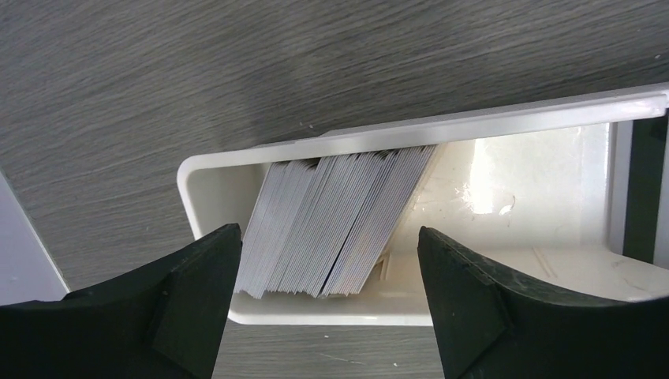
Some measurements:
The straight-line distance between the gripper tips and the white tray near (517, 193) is 11.5 cm.
